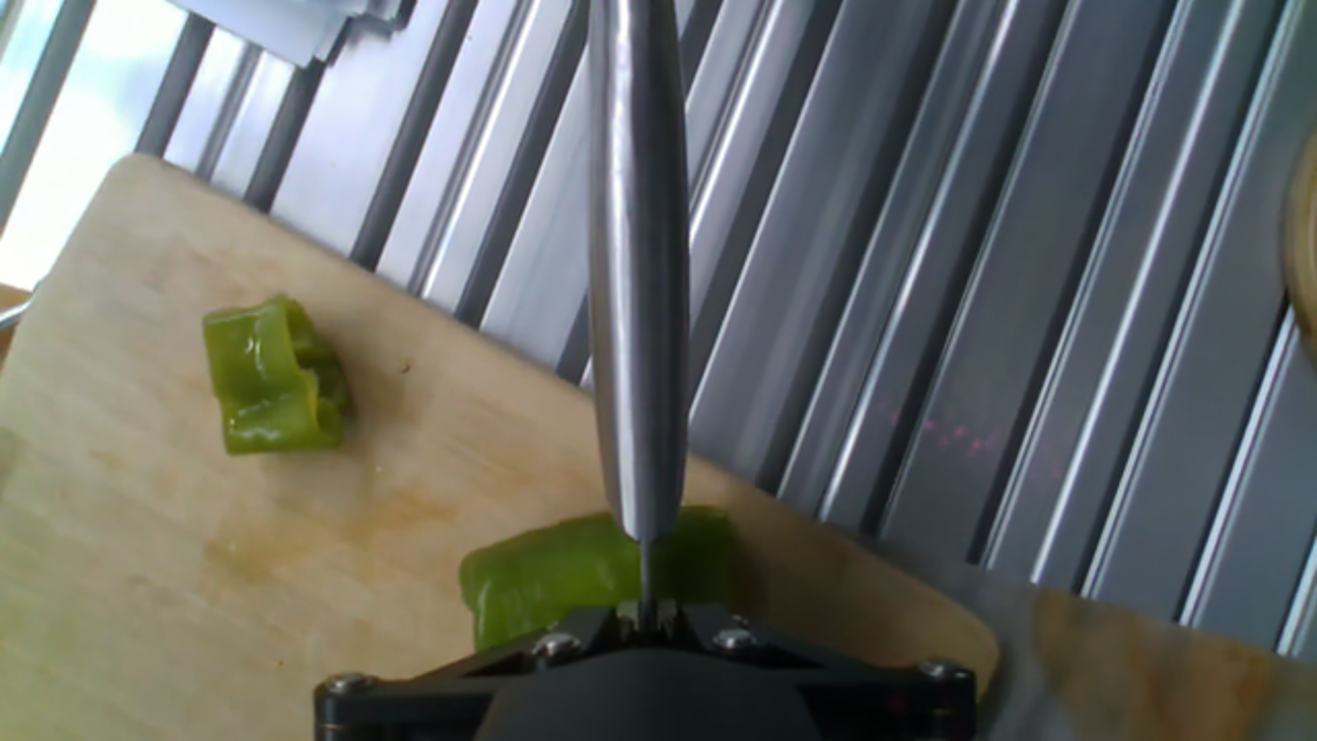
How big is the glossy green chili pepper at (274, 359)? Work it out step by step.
Real span ≈ 4.4 cm
Endpoints: (263, 305), (293, 450)
Span in pixels = √((293 - 263)² + (450 - 305)²) = 148 px
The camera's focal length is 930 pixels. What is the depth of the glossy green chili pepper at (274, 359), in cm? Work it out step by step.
Distance = focal length · real span / span in pixels = 930 · 4.4 / 148 = 27.6 cm
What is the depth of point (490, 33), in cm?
32.5
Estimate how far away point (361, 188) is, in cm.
32.0
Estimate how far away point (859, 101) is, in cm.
33.2
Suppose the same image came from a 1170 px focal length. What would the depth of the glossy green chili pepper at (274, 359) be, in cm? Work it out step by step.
Distance = focal length · real span / span in pixels = 1170 · 4.4 / 148 = 34.8 cm
